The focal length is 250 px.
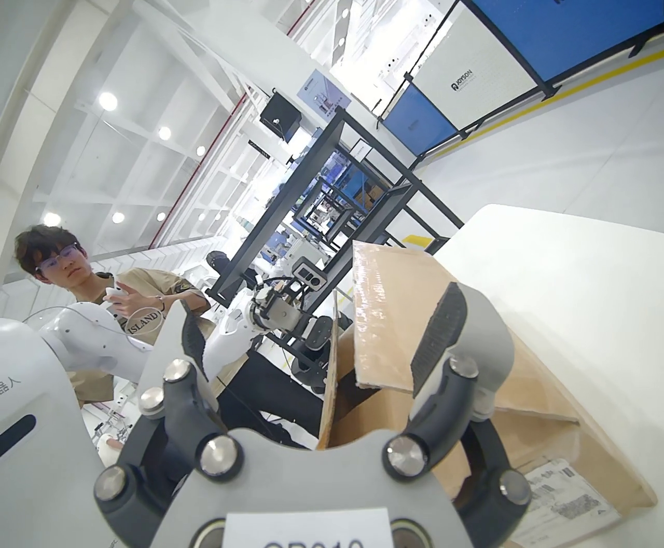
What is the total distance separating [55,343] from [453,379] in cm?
62.5

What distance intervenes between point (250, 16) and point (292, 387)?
4.705m

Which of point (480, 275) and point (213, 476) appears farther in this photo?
point (480, 275)

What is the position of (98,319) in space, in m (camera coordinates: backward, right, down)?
(-0.487, -0.447, 0.087)

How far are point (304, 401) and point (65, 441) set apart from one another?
27.98 inches

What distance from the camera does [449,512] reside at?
0.056 metres

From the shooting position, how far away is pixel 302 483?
0.060 meters

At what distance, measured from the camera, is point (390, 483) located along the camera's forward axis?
0.060m

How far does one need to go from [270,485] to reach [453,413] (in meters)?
0.049

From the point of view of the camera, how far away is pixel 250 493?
0.059 metres

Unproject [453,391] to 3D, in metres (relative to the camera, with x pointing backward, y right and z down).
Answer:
(-0.068, 0.035, 0.032)

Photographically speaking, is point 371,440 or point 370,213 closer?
point 371,440

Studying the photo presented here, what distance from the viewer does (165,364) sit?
84 mm

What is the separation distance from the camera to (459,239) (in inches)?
26.50

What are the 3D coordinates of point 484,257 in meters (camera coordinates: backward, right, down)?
(-0.539, 0.346, -0.038)

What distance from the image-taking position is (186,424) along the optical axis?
2.61 inches

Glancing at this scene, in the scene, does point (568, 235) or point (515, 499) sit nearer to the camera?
point (515, 499)

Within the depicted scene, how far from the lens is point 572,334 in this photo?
0.298m

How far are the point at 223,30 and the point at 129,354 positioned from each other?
4.639 m

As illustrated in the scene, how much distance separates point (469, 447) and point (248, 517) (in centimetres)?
6.5

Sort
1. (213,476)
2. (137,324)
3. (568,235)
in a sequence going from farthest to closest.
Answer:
(137,324) > (568,235) > (213,476)

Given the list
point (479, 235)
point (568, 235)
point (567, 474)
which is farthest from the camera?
point (479, 235)

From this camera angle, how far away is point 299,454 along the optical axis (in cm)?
6.4
